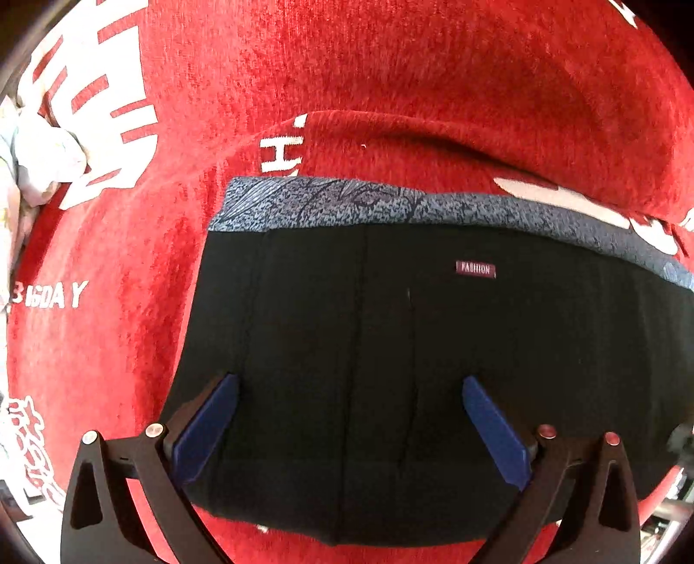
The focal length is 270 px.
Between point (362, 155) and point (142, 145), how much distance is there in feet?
0.792

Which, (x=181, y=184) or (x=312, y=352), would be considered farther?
(x=181, y=184)

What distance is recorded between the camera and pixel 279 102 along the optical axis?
0.164 metres

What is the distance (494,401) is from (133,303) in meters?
0.230

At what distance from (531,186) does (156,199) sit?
1.010 feet

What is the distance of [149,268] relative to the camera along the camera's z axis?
6.41 inches

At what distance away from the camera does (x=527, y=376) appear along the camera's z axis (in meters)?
0.112

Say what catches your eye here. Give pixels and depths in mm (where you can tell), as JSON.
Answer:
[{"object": "black pants", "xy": [390, 369], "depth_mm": 120}, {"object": "grey patterned waistband", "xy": [347, 203], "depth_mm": 146}, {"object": "small woven label", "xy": [476, 269], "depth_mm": 134}, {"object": "red cloth", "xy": [390, 65]}]

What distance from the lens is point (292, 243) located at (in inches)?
5.73

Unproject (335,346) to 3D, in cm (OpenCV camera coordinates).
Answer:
(-0.5, 2.5, 12.5)

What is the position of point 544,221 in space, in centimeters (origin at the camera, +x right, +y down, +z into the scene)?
(13.1, -4.8, 13.7)

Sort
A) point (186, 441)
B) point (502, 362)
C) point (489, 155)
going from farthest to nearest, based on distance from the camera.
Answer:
1. point (489, 155)
2. point (502, 362)
3. point (186, 441)

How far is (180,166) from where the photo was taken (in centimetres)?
18.6

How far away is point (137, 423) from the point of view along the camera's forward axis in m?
0.129

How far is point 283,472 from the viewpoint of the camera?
0.104m

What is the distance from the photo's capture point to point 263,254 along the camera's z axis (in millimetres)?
146

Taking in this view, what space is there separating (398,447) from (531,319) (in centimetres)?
9.8
